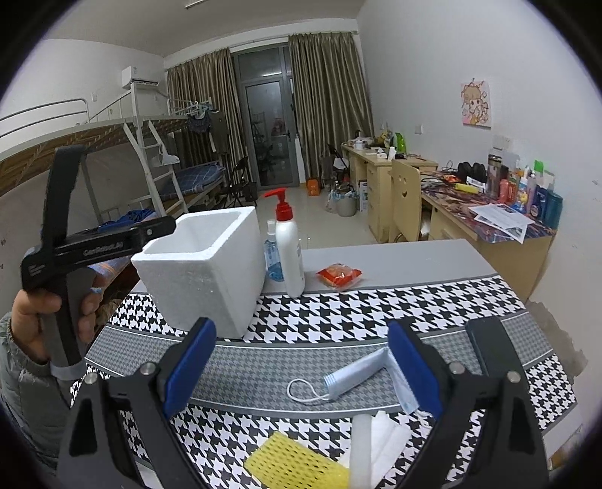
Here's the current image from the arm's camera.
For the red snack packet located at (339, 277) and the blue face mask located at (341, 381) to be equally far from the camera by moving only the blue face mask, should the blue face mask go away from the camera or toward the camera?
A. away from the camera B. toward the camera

A.

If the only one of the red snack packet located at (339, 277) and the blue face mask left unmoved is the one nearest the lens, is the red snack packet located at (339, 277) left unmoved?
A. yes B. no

B.

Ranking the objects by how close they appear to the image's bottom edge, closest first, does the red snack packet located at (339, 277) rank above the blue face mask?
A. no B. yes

A.

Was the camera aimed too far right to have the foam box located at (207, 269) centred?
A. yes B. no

A.

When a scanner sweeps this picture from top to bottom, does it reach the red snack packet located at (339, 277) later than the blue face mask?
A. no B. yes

A.

